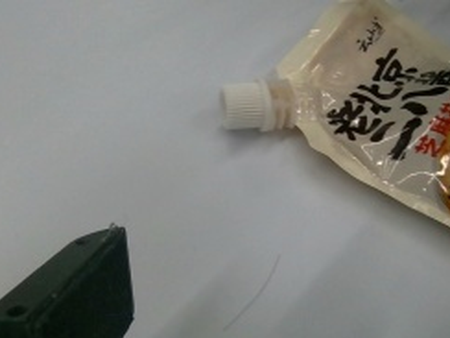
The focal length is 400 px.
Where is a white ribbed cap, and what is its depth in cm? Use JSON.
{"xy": [248, 108], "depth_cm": 15.3}
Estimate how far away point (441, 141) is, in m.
0.145
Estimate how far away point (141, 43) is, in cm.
19.6
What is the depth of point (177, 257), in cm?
13.8
